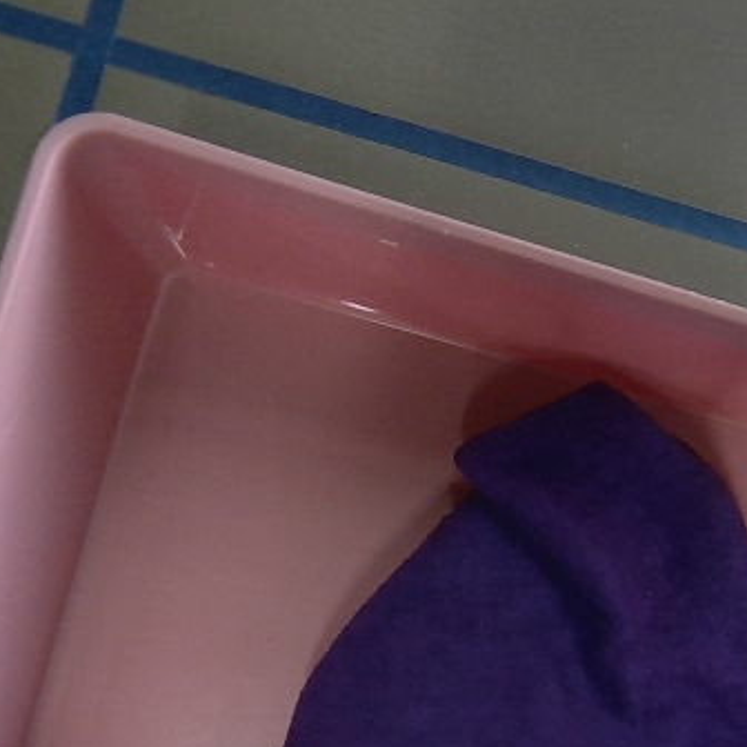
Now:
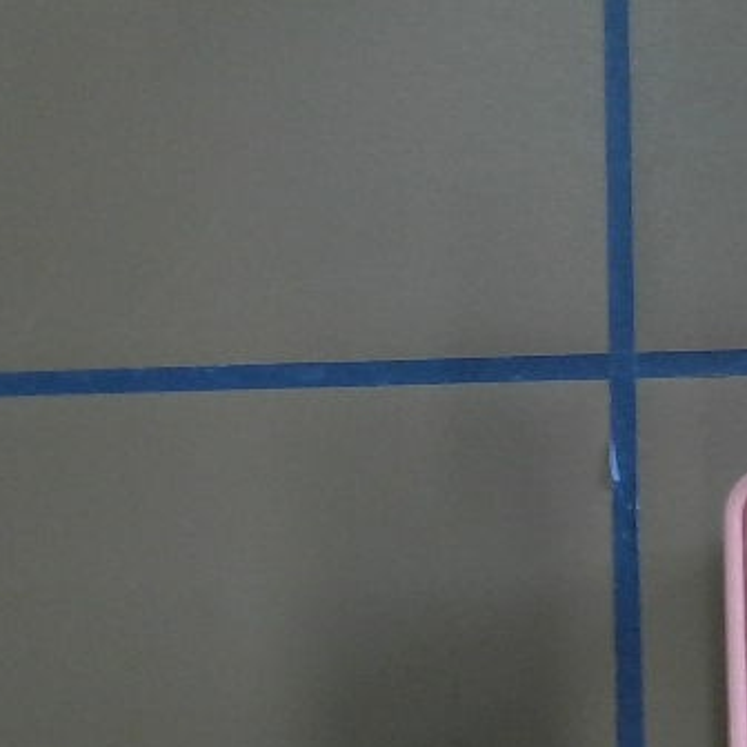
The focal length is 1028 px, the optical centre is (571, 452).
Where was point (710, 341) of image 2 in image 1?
[202, 51]
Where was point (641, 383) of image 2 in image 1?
[110, 70]
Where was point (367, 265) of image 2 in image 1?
out of view
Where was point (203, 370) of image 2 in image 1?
out of view
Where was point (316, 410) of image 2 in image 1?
out of view
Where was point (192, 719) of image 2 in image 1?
out of view
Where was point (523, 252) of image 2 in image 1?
out of view
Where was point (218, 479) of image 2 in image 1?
out of view
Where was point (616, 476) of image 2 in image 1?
hidden
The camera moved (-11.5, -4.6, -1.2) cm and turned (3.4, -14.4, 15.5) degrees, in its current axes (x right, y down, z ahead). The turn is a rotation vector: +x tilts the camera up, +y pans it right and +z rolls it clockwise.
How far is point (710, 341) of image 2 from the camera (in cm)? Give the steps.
In image 1: (202, 51)
Lens distortion: small
With the camera's turn undone = (202, 51) rotated by (-3.4, 14.4, -15.5) degrees = (399, 213)
Disparity in x = 399 - 710 = -311 px
Pixels from centre = 399 - 571 = -172 px
Depth = (focal length * move right - pixels from centre * move ahead) / disparity = (1028 * (-11.5) - (-172) * (-1.2)) / (-311) = (-11822 - 206.4) / (-311) = -12028.4 / (-311) = 38.7 cm
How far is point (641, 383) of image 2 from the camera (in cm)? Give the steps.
In image 1: (110, 70)
Lens distortion: small
With the camera's turn undone = (110, 70) rotated by (-3.4, 14.4, -15.5) degrees = (329, 256)
Disparity in x = 329 - 641 = -312 px
Pixels from centre = 329 - 571 = -242 px
Depth = (focal length * move right - pixels from centre * move ahead) / disparity = (1028 * (-11.5) - (-242) * (-1.2)) / (-312) = (-11822 - 290.4) / (-312) = -12112.4 / (-312) = 38.8 cm
